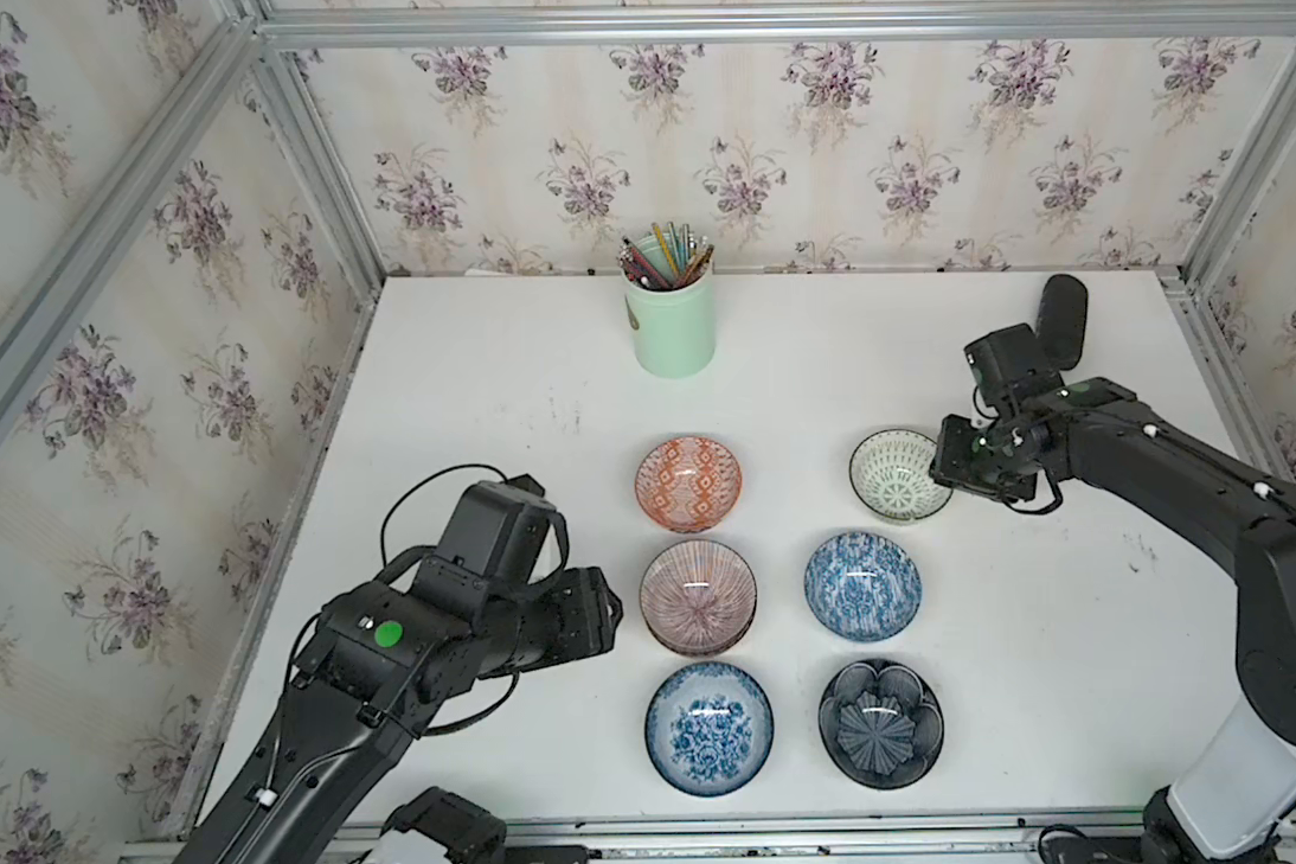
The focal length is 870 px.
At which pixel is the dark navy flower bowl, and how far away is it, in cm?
(879, 721), 83.1 cm
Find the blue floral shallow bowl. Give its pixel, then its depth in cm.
(710, 727), 83.3 cm
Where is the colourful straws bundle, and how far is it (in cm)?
(684, 255), 106.4 cm
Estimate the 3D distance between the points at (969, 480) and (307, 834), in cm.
60.3
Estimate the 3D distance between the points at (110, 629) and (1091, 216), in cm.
121.8
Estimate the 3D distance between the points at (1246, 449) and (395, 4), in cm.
113.8
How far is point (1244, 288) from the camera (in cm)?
118.3
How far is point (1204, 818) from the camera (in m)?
0.626
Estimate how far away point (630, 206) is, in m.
1.185
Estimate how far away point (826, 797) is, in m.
0.778
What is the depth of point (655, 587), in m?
0.868
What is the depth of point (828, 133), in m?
1.114
